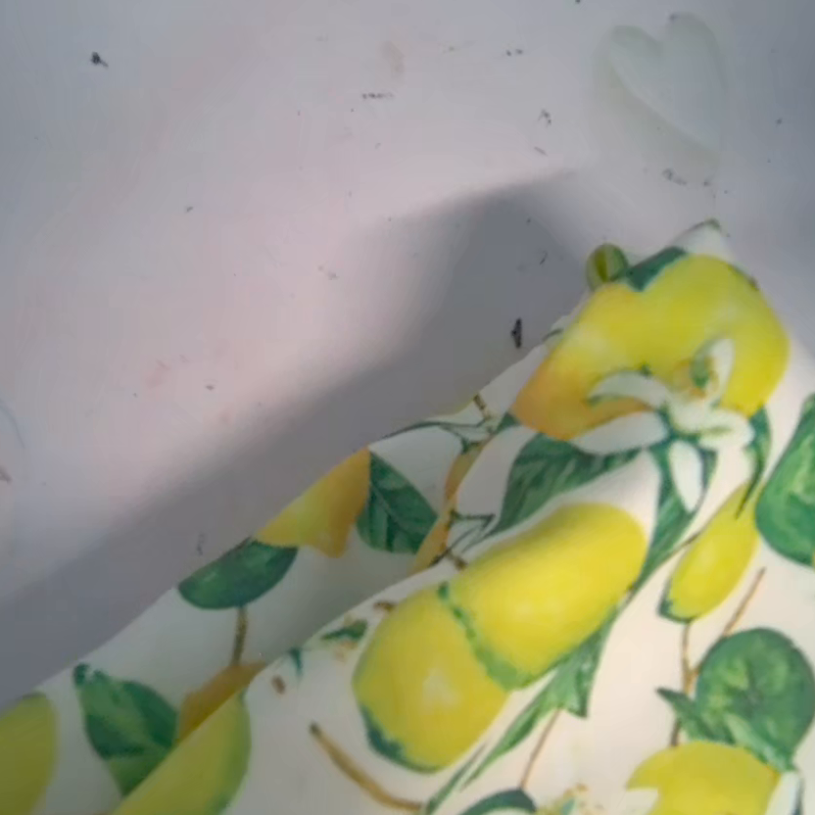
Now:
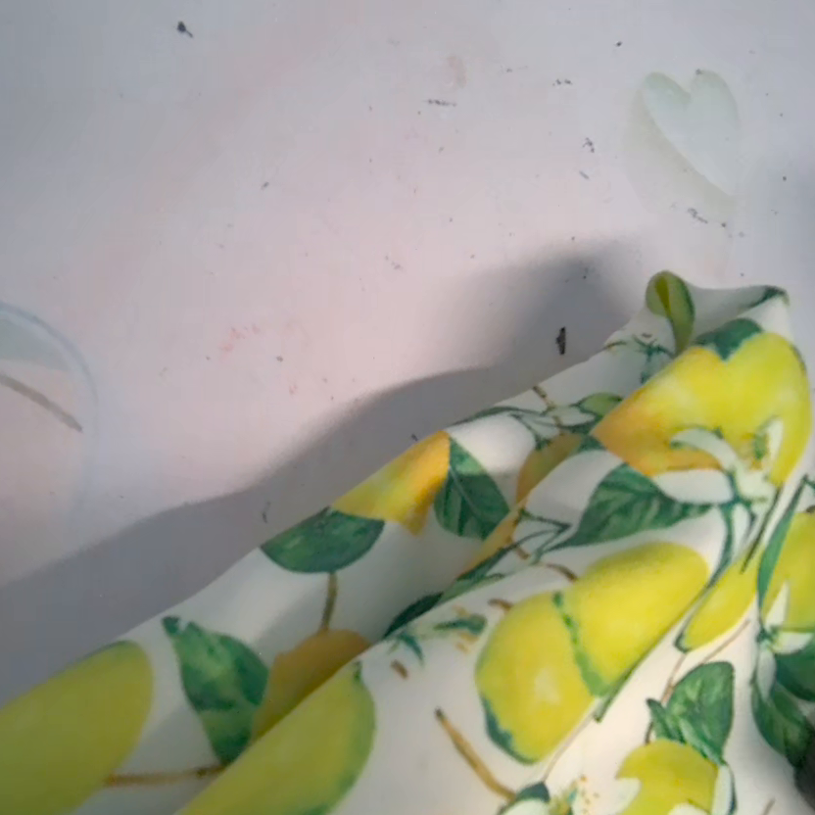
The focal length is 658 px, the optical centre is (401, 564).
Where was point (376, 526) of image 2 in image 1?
[289, 553]
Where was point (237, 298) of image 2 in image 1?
[163, 329]
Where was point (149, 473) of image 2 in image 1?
[80, 516]
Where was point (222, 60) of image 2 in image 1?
[138, 86]
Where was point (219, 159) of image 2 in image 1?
[139, 189]
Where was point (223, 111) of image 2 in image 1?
[141, 139]
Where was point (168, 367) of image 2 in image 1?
[96, 408]
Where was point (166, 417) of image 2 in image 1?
[95, 458]
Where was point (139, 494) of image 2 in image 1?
[71, 537]
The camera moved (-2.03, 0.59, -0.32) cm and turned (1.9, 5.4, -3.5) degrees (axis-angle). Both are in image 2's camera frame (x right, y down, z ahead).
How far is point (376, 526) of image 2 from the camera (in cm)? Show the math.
Same point in image 1: (289, 553)
Lens distortion: small
Corrected for the turn = (289, 553) rotated by (-1.9, -5.4, 3.5) degrees = (224, 566)
Shift in x = 224 - 376 = -152 px
Pixels from centre = 224 - 401 = -177 px
Depth = (focal length · move right - pixels from centre · move ahead) / shift = (658 · (-2.03) - (-177) · (-0.32)) / (-152) = (-1335.74 - 56.64) / (-152) = -1392.38 / (-152) = 9.2 cm
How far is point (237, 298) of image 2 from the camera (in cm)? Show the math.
Same point in image 1: (163, 329)
Lens distortion: small, but non-square pixels can throw off triangulation
Estimated depth ≈ 11.0 cm
